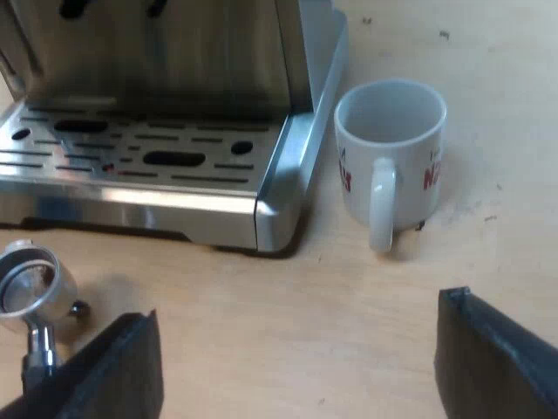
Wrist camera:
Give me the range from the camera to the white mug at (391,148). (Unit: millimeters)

369 mm

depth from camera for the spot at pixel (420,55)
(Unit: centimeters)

59.9 cm

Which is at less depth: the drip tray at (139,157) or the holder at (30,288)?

the holder

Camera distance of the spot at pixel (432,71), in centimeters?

57.7 cm

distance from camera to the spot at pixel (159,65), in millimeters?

477 mm

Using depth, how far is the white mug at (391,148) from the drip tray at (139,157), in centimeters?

21.7 cm

